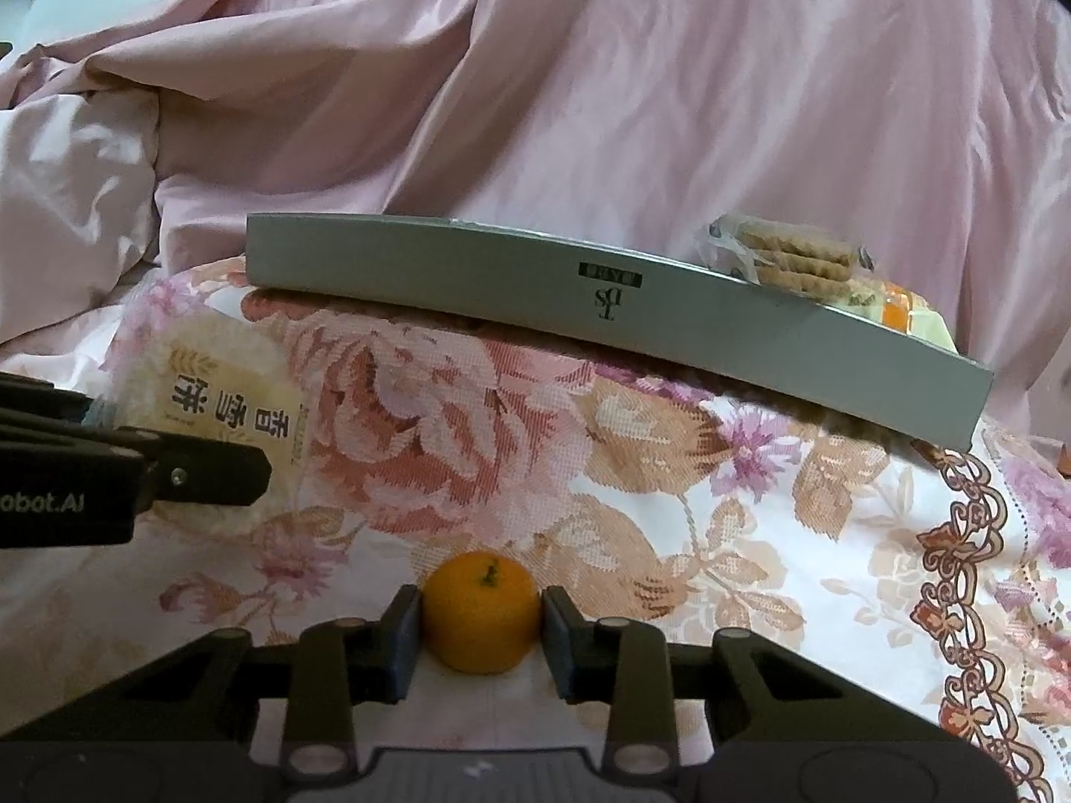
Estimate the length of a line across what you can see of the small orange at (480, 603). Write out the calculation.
Real size ≈ 3.2 cm
Edges: (477, 550), (485, 675)
Size in the image = sqrt((485 - 477)^2 + (675 - 550)^2) = 125 px
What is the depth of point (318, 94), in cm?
32.3
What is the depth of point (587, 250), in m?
0.184
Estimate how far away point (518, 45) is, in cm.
36.9
